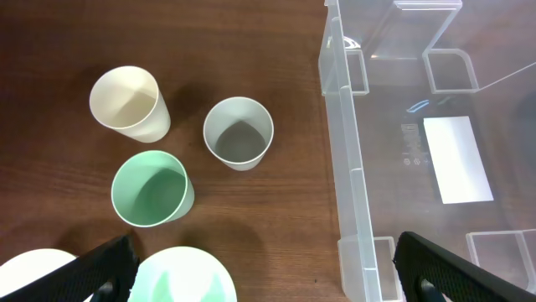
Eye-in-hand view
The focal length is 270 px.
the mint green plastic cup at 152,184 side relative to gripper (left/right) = left
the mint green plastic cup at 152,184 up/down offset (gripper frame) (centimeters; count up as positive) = -11.6
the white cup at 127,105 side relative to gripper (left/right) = left
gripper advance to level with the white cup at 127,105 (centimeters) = 27.2
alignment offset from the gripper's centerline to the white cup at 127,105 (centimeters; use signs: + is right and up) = -18.4, -2.9
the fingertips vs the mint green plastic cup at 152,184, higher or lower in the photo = lower
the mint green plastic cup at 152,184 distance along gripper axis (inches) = 8.6
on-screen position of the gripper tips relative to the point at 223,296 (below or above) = above
